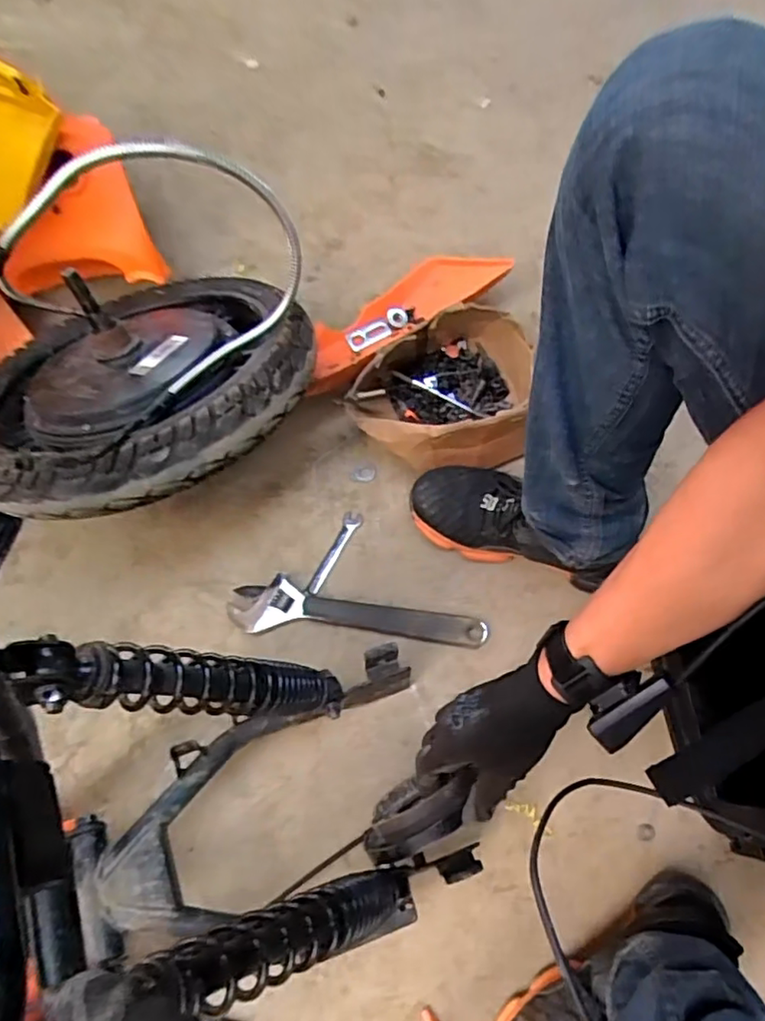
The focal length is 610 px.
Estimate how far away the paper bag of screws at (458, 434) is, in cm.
74.4
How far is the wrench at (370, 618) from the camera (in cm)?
70.3
